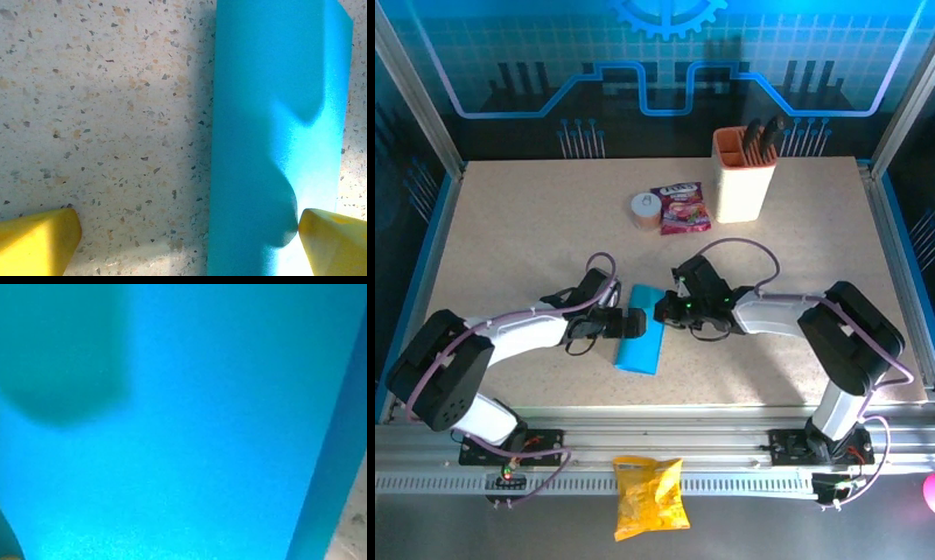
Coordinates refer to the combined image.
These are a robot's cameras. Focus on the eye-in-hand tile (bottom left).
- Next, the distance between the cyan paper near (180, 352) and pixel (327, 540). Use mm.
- 47 mm
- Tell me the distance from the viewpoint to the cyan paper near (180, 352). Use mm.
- 98 mm
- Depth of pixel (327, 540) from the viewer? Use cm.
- 10.9 cm
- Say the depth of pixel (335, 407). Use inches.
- 3.9 in
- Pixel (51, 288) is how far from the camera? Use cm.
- 10.4 cm
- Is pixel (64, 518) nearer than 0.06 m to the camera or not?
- no
